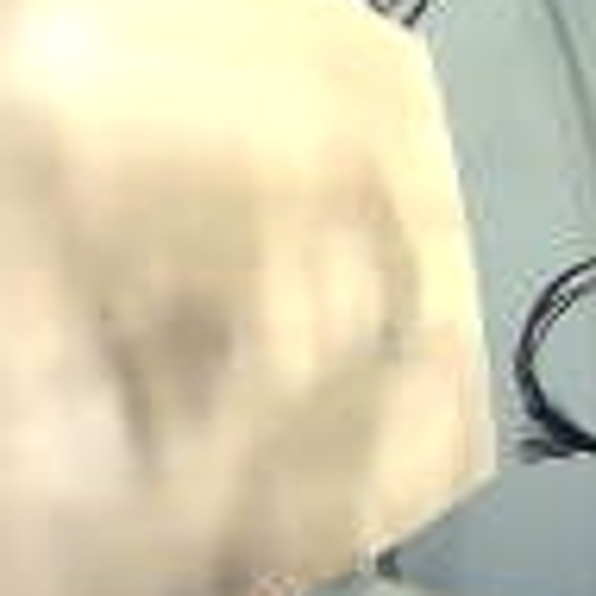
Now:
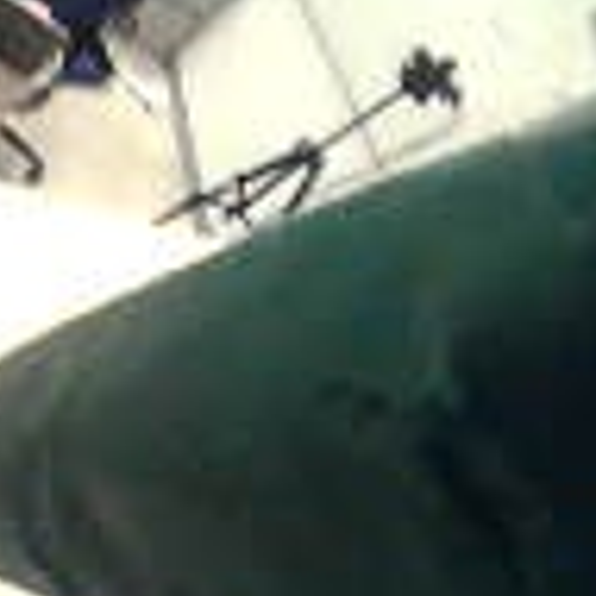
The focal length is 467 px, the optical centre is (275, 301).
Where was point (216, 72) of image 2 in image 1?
out of view
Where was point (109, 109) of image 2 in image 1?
out of view
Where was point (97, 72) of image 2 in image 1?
out of view
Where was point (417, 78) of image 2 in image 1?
out of view
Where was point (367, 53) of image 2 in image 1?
out of view
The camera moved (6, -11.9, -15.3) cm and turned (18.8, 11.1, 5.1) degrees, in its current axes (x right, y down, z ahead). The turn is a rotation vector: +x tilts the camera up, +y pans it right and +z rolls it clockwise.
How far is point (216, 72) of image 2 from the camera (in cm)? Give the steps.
Match in image 1: out of view, so can't triangulate
Estimated depth ≈ 194.6 cm
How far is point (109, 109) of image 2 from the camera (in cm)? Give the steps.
Match in image 1: out of view, so can't triangulate
Estimated depth ≈ 187.8 cm
